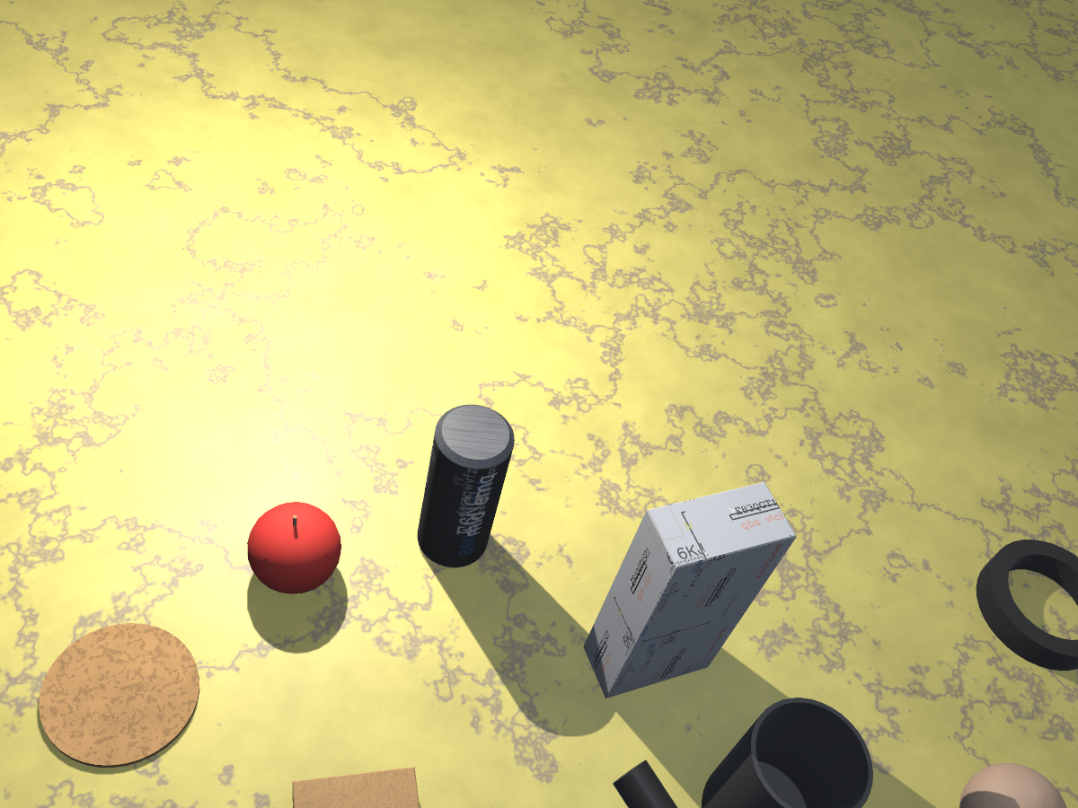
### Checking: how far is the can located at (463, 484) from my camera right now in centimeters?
Estimated at 70.4 centimeters.

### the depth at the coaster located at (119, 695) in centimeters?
The camera is 68.3 centimeters from the coaster located at (119, 695).

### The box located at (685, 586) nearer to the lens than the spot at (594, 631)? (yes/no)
Yes

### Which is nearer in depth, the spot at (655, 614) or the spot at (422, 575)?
The spot at (655, 614) is closest.

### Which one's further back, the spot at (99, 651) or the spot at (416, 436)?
The spot at (416, 436).

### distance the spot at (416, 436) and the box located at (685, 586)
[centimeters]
Approximately 30.2 centimeters.

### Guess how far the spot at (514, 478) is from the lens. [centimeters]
The depth is 85.1 centimeters.

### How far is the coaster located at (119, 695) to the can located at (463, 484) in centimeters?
Straight line: 25.7 centimeters.

